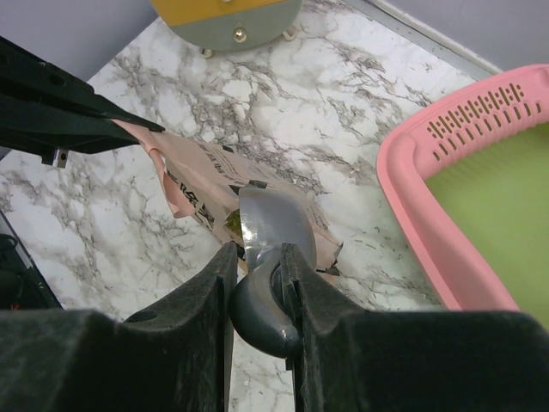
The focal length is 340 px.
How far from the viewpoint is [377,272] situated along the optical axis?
1.494ft

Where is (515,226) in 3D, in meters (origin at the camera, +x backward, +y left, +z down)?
(-0.436, -0.315, 0.027)

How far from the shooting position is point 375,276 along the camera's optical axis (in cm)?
45.4

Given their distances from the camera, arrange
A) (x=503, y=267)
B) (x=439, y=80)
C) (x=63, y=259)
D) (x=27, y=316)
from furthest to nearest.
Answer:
(x=63, y=259) > (x=439, y=80) > (x=503, y=267) > (x=27, y=316)

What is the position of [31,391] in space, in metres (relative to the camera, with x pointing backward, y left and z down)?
(-0.029, 0.021, 0.016)

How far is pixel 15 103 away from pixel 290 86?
42.2 centimetres

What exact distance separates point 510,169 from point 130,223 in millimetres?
573

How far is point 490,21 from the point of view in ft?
1.554

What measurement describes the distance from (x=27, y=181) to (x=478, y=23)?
0.798 metres

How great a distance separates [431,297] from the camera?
1.423 ft

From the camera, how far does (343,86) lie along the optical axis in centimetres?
55.1

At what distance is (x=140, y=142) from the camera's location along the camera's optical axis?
27.0cm

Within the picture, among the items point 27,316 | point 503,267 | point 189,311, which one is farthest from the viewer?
point 503,267

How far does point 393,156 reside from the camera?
0.401 meters

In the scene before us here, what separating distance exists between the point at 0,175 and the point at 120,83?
28.8 centimetres

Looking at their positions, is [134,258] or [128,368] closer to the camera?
[128,368]

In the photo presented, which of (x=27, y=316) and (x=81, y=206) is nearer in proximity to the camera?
(x=27, y=316)

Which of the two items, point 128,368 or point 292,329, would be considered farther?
point 292,329

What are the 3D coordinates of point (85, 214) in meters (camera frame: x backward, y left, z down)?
(-0.574, 0.322, 0.015)

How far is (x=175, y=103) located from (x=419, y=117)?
41.0cm

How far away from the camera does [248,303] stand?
11.6cm

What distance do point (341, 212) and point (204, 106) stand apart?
30.5 cm

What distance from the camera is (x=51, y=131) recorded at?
238 millimetres
